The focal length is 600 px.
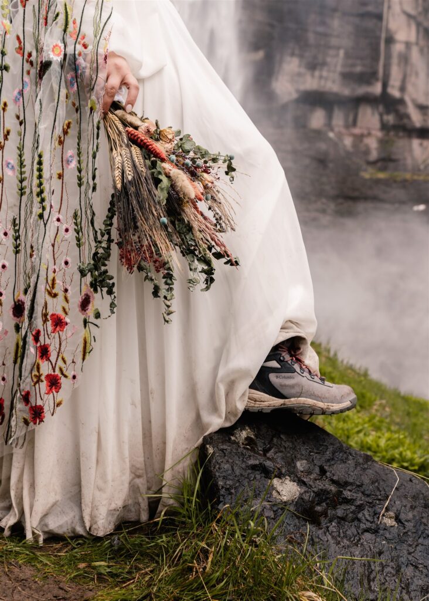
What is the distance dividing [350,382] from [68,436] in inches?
174

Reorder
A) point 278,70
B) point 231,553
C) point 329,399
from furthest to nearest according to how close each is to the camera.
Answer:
point 278,70
point 329,399
point 231,553

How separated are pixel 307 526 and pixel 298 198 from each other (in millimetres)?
13559

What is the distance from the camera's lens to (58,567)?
177cm

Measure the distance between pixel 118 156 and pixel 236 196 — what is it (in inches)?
18.7

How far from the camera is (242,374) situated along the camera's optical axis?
6.25ft

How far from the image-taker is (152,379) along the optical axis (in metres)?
1.93

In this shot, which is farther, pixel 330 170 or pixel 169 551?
pixel 330 170

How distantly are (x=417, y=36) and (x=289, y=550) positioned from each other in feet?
50.6

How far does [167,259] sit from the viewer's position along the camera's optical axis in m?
1.67

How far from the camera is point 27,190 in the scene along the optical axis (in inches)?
72.4

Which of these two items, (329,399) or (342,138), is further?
(342,138)

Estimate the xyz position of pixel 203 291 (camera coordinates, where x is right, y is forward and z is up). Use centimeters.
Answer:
(-3, 190, 3)

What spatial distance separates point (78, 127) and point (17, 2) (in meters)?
0.42

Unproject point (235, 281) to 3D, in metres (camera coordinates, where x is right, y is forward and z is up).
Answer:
(0.07, 1.94, 0.06)

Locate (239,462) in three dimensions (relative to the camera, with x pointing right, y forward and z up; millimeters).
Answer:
(80, 1925, -518)

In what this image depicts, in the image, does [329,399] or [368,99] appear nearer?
[329,399]

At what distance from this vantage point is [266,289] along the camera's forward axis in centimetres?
196

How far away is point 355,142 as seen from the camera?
49.2 ft

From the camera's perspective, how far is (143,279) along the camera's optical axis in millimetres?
1892

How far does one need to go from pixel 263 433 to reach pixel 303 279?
1.80ft

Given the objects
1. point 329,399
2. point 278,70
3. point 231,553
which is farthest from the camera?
point 278,70

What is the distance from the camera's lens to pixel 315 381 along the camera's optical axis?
204 cm
